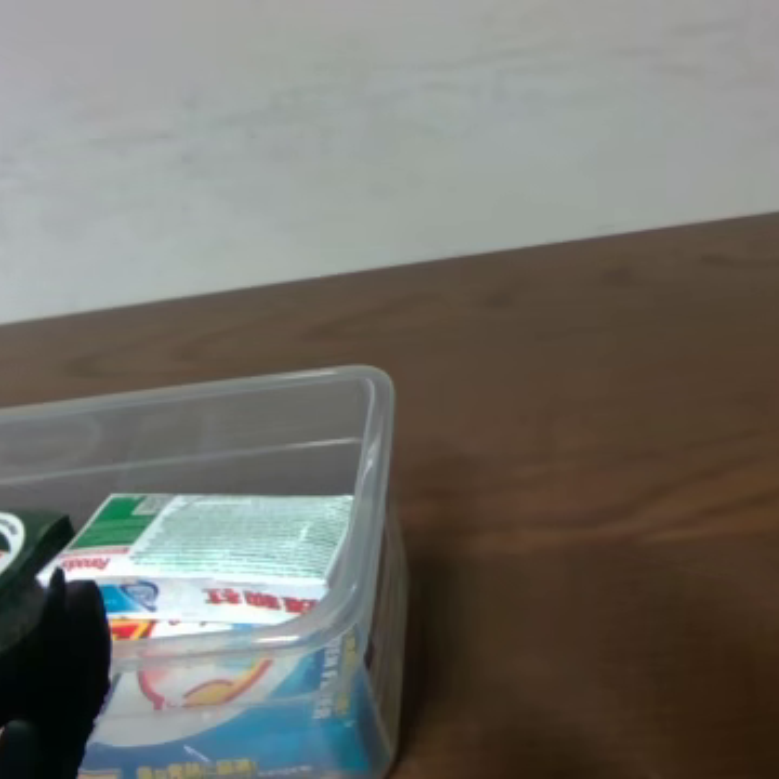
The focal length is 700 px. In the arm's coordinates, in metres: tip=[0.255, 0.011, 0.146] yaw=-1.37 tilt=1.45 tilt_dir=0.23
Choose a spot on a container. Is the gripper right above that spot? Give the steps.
Container: at (273, 433)
Where the gripper would land: below the image
Error right in the image ≈ -0.097 m
Error up in the image ≈ 0.184 m
Image right, in the arm's axes = (cos(yaw), sin(yaw)) = (cos(-1.37), sin(-1.37)) = (0.199, -0.980)
Image up, in the arm's axes = (-sin(yaw), cos(yaw)) = (0.980, 0.199)
Move = error right * image right + error up * image up = -0.097 * (0.199, -0.980) + 0.184 * (0.980, 0.199) = (0.161, 0.132) m
New position = tip + move = (0.255, 0.011) + (0.161, 0.132) = (0.416, 0.143) m
Length of the move = sqrt(0.161^2 + 0.132^2) = 0.208 m
Lined up (within 0.02 m)? 0.208 >= 0.02, so no
